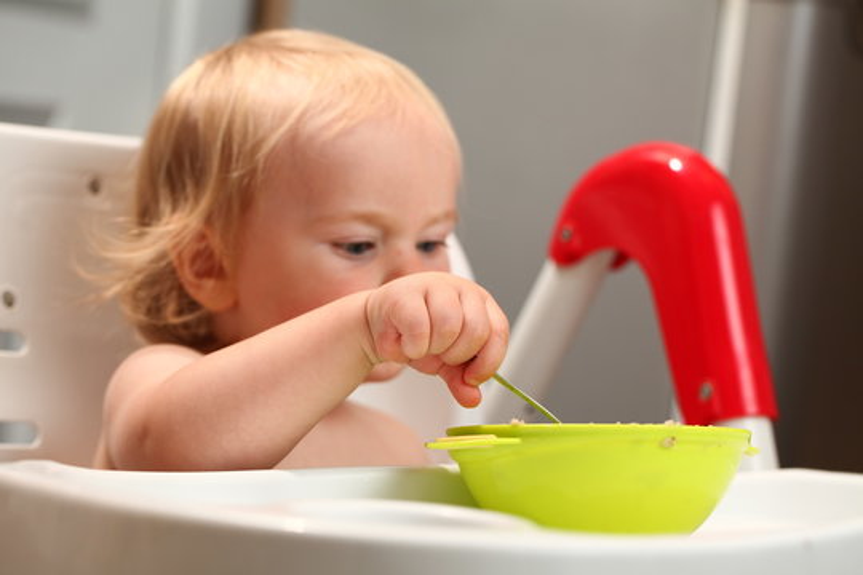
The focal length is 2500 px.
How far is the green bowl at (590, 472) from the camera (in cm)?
112.6
